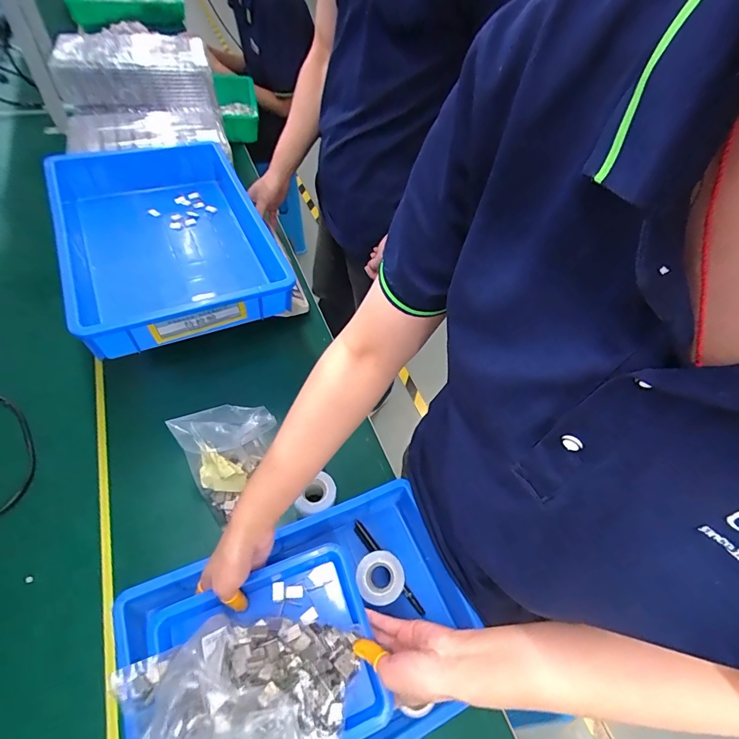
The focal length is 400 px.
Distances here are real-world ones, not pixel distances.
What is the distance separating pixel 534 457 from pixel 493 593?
224 millimetres

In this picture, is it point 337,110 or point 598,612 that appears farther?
point 337,110

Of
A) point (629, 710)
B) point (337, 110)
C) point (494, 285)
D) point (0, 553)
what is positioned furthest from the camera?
point (337, 110)

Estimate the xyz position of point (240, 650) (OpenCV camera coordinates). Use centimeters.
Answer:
(-12.8, 28.1, 40.4)

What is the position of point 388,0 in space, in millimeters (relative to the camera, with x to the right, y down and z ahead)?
(26, -507, 557)

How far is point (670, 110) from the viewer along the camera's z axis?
0.133 meters

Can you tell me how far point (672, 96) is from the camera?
0.436ft

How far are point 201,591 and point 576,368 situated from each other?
1.478ft

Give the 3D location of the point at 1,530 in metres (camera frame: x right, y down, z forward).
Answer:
(-0.476, 0.208, 0.523)

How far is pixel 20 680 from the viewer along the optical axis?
45.5 centimetres

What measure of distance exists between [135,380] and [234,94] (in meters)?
1.068

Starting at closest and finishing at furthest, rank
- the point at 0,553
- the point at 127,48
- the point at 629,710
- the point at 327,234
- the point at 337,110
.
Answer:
1. the point at 629,710
2. the point at 0,553
3. the point at 337,110
4. the point at 127,48
5. the point at 327,234

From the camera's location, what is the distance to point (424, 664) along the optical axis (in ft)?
1.180

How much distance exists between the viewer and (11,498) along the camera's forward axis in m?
0.559

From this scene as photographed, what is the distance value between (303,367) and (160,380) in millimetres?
257

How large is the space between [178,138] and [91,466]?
2.235 feet

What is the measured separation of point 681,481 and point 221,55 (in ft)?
7.313

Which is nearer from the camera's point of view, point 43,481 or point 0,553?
point 0,553

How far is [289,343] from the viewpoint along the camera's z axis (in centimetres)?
78.7

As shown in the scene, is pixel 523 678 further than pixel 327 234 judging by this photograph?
No

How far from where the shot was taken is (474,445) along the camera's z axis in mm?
316

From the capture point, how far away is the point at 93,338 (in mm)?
504

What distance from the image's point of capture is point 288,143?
2.633 feet
